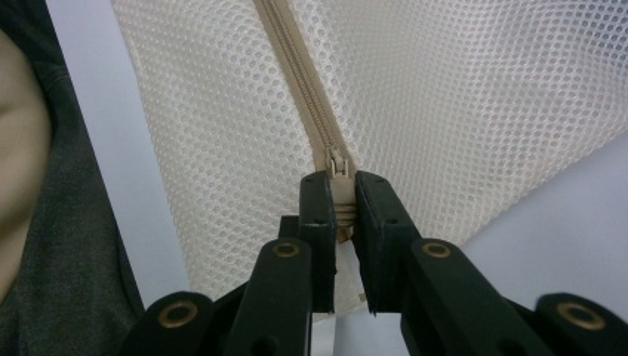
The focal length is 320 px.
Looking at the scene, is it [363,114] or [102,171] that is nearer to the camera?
[363,114]

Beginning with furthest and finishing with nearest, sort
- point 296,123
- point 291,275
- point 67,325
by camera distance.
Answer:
point 67,325 > point 296,123 > point 291,275

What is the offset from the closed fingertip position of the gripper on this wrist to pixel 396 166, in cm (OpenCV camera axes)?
(2.2, -1.1, 0.9)

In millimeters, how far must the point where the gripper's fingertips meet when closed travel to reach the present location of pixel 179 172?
58

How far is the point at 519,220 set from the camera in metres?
0.149

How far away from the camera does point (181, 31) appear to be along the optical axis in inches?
4.65

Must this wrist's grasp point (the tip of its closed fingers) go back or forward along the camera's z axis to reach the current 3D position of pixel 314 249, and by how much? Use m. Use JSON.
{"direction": "back", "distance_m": 0.037}

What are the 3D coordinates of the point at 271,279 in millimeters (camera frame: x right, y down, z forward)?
(-8, 19, 60)

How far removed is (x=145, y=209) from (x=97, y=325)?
0.104 meters

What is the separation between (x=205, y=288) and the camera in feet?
0.353

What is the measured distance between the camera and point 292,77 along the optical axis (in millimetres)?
105

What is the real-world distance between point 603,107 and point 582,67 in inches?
0.83

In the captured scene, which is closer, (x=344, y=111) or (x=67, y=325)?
(x=344, y=111)

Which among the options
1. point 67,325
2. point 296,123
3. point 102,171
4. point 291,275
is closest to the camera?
point 291,275

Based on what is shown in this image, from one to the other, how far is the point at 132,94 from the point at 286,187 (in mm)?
106

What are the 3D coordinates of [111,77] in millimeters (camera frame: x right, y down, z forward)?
(-100, -50, 159)

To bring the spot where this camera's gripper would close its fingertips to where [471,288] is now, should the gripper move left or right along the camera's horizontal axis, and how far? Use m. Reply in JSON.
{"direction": "right", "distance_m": 0.020}

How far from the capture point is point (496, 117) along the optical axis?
0.471 feet

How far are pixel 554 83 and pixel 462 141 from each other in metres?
0.058

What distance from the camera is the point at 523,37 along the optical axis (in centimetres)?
15.4

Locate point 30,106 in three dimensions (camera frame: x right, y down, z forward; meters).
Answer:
(-0.205, -0.052, 0.231)

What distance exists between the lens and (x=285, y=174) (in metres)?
0.105

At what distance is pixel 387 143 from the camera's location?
120 mm

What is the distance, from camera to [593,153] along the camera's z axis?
6.29 inches

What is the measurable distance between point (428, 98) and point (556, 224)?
0.278ft

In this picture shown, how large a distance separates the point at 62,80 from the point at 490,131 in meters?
0.316

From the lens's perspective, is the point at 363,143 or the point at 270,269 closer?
the point at 270,269
